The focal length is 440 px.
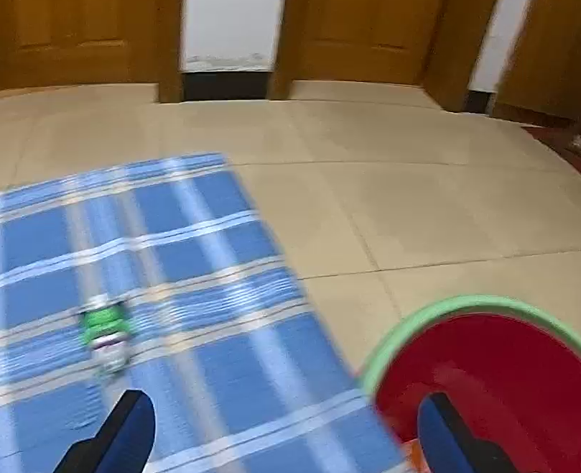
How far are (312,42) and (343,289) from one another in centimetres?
130.8

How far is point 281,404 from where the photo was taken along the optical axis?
21.2 cm

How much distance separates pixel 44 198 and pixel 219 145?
1.181 metres

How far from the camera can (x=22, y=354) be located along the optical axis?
208 mm

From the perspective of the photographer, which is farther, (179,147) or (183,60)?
(183,60)

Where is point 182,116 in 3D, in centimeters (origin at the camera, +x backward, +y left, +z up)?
(-157.3, 39.8, 45.0)

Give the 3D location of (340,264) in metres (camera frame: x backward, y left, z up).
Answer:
(-1.110, -0.125, -0.069)

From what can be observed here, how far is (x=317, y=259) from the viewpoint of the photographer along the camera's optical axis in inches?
43.65

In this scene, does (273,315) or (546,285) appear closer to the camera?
(273,315)

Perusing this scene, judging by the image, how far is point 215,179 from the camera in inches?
13.78

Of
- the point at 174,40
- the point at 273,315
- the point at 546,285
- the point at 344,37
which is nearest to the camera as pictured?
the point at 273,315

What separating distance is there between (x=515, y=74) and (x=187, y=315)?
228.5cm

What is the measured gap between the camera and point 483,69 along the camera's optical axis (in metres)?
1.931

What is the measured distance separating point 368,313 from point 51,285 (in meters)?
0.832

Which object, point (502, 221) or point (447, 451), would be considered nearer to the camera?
point (447, 451)

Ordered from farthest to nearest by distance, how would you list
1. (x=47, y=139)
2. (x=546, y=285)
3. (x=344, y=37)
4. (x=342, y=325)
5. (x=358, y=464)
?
(x=344, y=37), (x=47, y=139), (x=546, y=285), (x=342, y=325), (x=358, y=464)

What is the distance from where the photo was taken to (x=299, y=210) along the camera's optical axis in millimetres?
1253

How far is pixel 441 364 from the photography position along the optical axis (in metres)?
0.336

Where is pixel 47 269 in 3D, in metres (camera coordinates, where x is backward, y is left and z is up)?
(-0.255, 0.157, -0.018)

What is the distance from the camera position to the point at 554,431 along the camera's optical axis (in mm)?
323

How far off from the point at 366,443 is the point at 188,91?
1.665 metres

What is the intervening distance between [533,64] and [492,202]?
105.9 cm

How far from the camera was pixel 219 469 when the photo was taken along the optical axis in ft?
0.593
